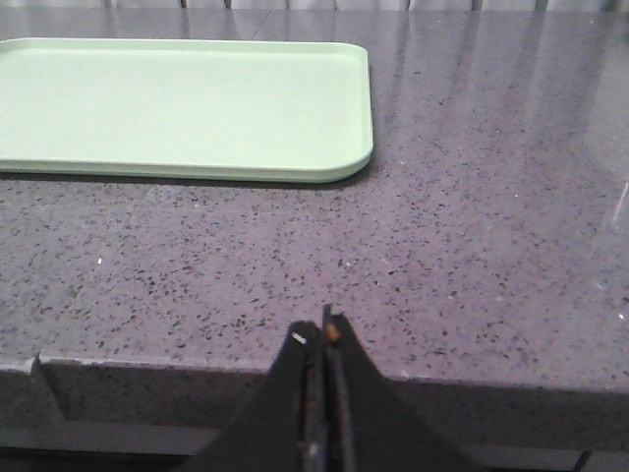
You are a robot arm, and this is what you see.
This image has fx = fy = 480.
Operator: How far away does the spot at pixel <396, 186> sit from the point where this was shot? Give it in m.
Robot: Maybe 0.280 m.
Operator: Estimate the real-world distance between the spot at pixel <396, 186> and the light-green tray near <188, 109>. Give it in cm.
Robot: Looks like 18.0 cm.
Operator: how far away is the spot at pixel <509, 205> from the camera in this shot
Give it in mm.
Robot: It's about 262 mm away.
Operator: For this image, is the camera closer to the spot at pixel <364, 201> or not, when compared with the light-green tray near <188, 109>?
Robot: Yes
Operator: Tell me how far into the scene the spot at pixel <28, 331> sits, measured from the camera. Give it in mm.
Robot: It's roughly 189 mm from the lens.
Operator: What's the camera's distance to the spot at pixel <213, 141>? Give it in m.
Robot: Close to 0.326 m.
